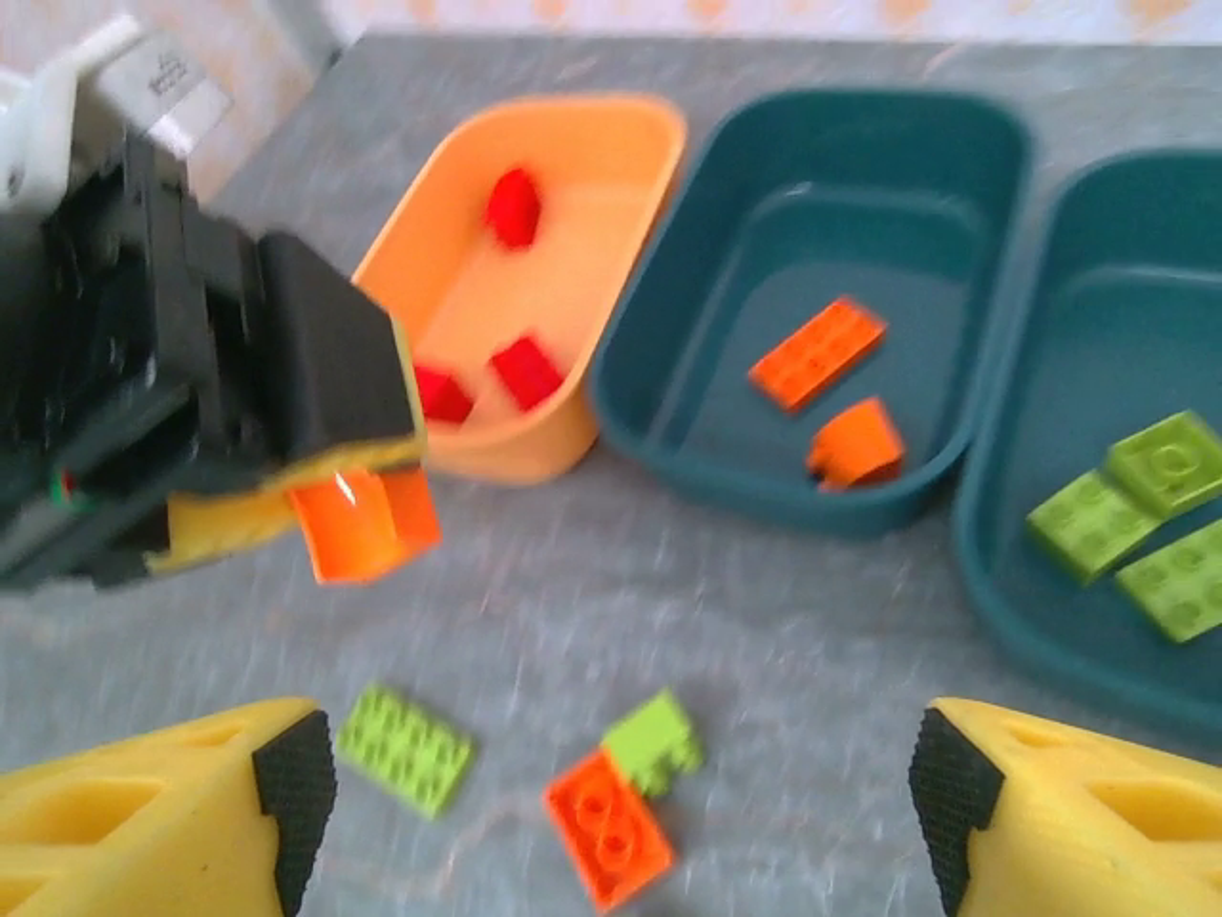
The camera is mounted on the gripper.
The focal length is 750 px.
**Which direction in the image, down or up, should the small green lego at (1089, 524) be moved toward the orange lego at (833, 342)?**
Up.

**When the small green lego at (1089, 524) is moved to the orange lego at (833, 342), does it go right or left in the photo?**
Left.

